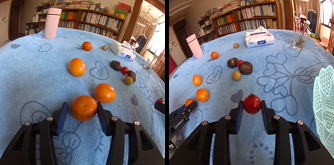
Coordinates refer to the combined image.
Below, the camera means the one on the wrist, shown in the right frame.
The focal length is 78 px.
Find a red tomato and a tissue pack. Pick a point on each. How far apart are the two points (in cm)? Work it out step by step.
Red tomato: pixel (252, 105), depth ≈ 10.7 cm
Tissue pack: pixel (259, 39), depth ≈ 28.8 cm
Offset in the image plane ≈ 21.6 cm
Depth offset = 28.8 - 10.7 = 18.1 cm
Distance = √(offset in the image plane² + depth offset²) = √(21.6² + 18.1²) = 28.2 cm
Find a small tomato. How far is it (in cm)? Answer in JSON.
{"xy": [240, 62], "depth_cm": 22.9}
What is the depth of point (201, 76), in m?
0.257
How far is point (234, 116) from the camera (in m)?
0.079
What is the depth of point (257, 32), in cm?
30.1
